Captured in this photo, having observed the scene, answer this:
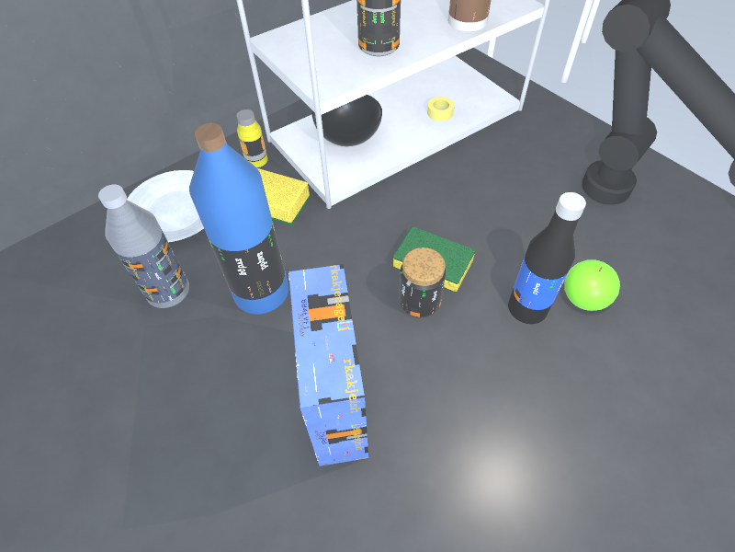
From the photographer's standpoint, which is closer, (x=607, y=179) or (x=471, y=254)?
(x=471, y=254)

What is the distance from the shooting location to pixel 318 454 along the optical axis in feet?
2.079

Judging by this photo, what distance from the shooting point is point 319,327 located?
0.561m

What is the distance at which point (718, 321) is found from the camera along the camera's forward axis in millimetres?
781

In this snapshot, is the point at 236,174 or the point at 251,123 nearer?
the point at 236,174

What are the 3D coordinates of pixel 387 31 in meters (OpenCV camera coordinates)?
(0.030, -0.369, 0.795)

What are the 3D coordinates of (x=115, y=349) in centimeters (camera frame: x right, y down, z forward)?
(-37.2, 10.8, 77.6)

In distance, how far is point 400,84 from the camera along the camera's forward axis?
1109 mm

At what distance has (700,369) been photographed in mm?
737

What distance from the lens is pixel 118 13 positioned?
3.434 feet

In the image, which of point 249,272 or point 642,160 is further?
point 642,160

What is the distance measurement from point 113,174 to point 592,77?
7.388ft

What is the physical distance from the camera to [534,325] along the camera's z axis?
0.784 metres

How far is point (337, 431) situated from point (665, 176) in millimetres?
776

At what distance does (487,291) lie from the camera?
0.821 meters

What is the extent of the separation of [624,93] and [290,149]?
1.873ft

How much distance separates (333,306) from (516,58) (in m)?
2.501
